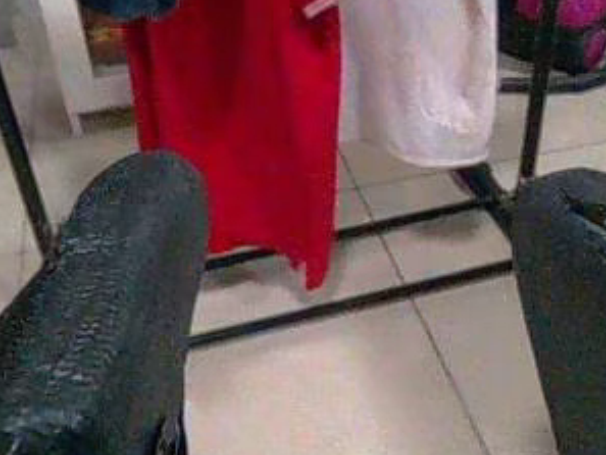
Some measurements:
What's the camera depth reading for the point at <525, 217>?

0.098 m from the camera.

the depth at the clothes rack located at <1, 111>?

About 0.864 m.

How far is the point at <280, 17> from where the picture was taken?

0.819 m.

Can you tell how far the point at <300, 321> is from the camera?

1.144 m.

